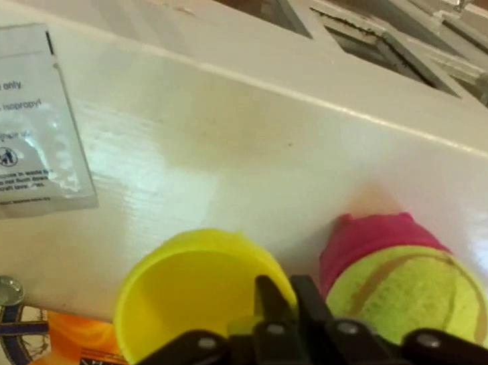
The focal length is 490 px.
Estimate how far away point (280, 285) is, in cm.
16.0
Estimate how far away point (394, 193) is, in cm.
22.1
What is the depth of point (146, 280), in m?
0.179
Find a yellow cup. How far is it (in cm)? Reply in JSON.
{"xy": [187, 289], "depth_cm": 18.6}
